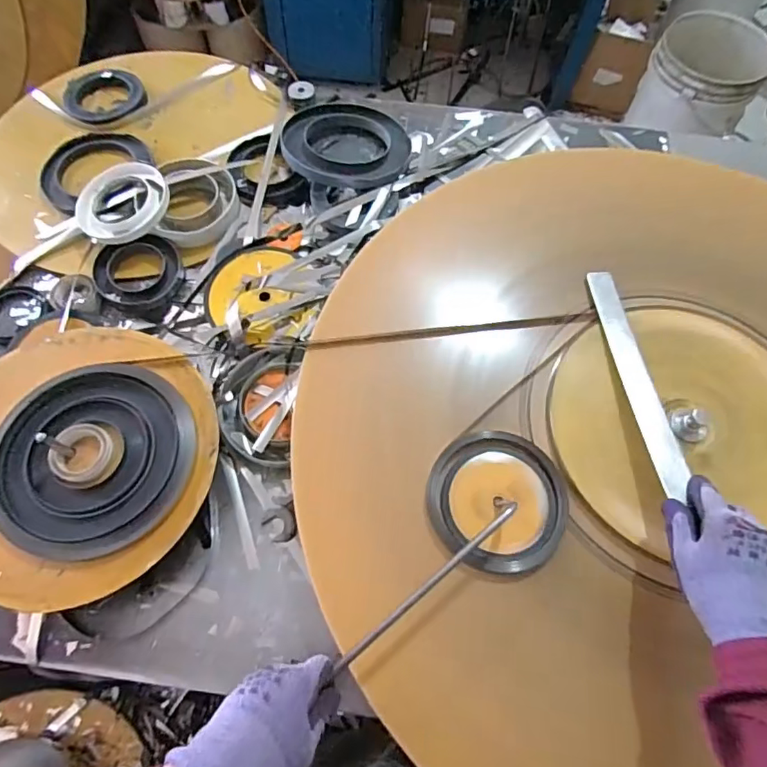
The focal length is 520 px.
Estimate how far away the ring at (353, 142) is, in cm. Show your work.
Endpoints: (281, 137), (411, 152)
Physical span ≈ 19.3 cm
Span in the image = sqrt((411 - 281)^2 + (152 - 137)^2) = 131 px
Depth = focal length * physical span / span in the image = 520 * 19.3 / 131 = 76.6 cm
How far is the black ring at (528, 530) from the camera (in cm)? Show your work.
Endpoints: (497, 431), (497, 576)
Physical span ≈ 14.5 cm
Span in the image = 576 - 431 = 145 px
Depth = focal length * physical span / span in the image = 520 * 14.5 / 145 = 52.0 cm
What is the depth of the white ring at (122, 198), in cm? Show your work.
Endpoints: (76, 202), (169, 202)
Physical span ≈ 12.3 cm
Span in the image = 169 - 76 = 93 px
Depth = focal length * physical span / span in the image = 520 * 12.3 / 93 = 68.8 cm
